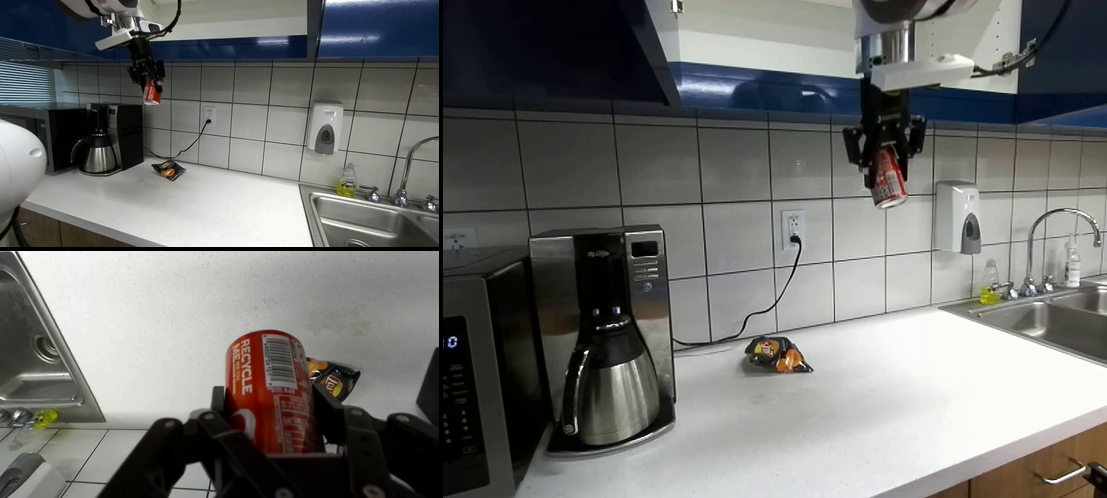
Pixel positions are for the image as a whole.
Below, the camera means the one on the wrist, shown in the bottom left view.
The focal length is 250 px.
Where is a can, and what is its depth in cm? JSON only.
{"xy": [267, 388], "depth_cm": 14.0}
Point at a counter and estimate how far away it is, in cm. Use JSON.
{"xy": [154, 337], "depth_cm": 65.4}
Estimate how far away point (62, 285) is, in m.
0.61
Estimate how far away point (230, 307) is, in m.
0.58
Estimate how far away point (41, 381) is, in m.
0.94
